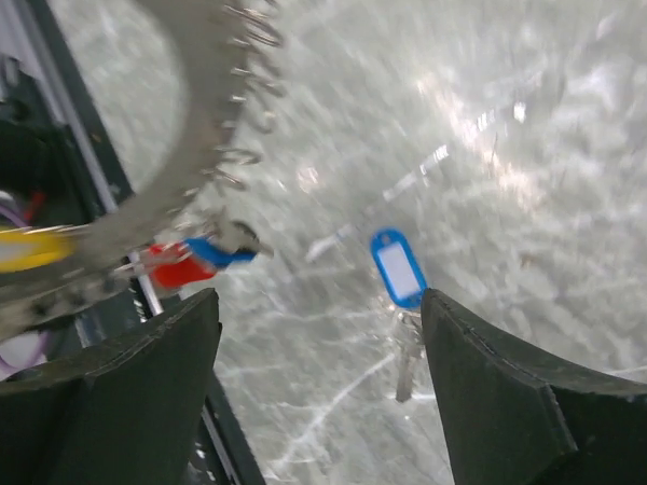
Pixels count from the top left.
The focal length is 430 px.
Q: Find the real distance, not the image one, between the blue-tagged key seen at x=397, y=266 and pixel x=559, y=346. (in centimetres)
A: 9.2 centimetres.
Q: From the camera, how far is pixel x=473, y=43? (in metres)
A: 0.241 metres.
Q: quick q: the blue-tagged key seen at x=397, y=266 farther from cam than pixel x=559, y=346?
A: Yes.
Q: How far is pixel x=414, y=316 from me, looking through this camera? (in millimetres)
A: 240 millimetres.
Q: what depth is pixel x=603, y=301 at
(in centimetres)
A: 20.0 centimetres.
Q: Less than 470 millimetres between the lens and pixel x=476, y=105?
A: Yes.
